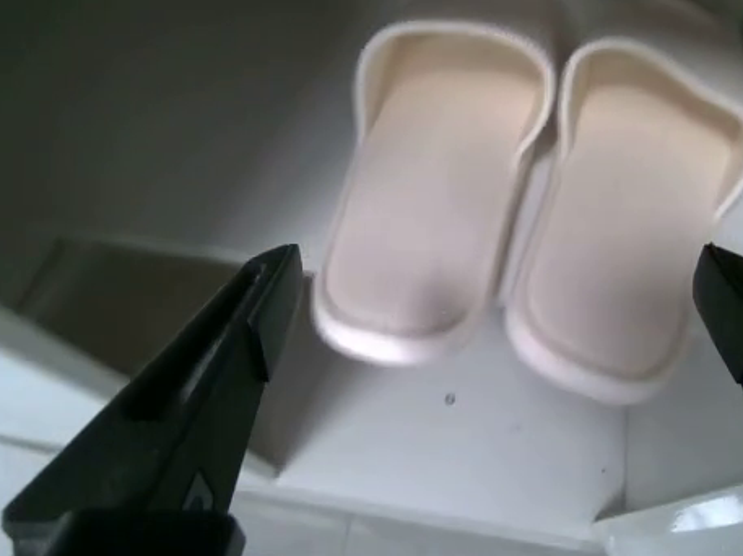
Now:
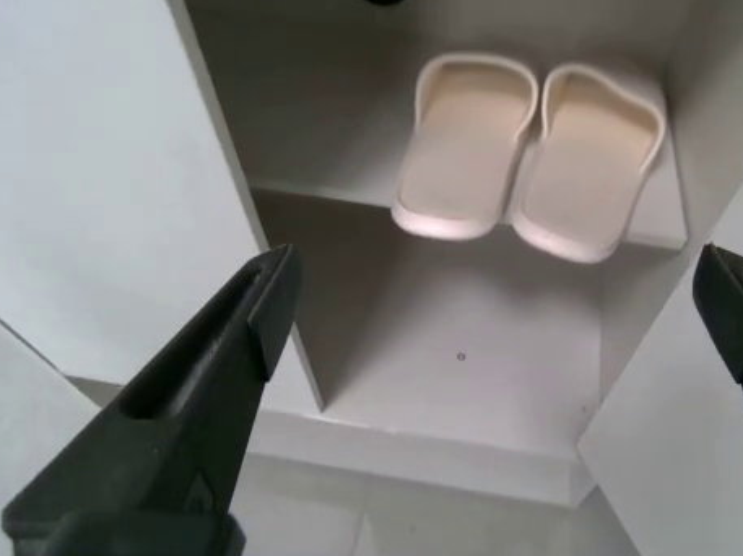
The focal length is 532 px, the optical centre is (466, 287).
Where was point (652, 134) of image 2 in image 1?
[735, 146]
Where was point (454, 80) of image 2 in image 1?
[422, 53]
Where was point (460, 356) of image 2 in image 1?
[450, 399]
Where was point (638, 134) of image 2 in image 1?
[711, 143]
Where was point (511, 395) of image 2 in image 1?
[512, 458]
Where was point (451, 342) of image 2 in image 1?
[437, 382]
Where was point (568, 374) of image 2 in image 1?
[586, 427]
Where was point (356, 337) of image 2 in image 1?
[318, 375]
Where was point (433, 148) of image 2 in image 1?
[385, 175]
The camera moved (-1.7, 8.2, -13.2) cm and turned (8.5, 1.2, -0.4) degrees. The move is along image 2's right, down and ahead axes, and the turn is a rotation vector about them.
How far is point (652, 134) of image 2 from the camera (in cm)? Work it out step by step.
Same point in image 1: (735, 146)
Lens distortion: small
With the camera's turn undone = (735, 146) rotated by (-8.5, -1.2, 0.4) degrees = (715, 231)
Parallax in y = 231 - 134 = 97 px
Pixels from centre = 231 - 287 = -56 px
Depth = (focal length * move down - pixels from centre * move ahead) / parallax = (532 * 8.2 - (-56) * (-13.2)) / 97 = (4362.4 - 739.2) / 97 = 3623.2 / 97 = 37.4 cm
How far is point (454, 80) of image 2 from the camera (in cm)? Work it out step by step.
Same point in image 1: (422, 53)
Lens distortion: small
With the camera's turn undone = (422, 53) rotated by (-8.5, -1.2, 0.4) degrees = (415, 141)
Parallax in y = 141 - 80 = 61 px
Pixels from centre = 141 - 287 = -146 px
Depth = (focal length * move down - pixels from centre * move ahead) / parallax = (532 * 8.2 - (-146) * (-13.2)) / 61 = (4362.4 - 1927.2) / 61 = 2435.2 / 61 = 39.9 cm
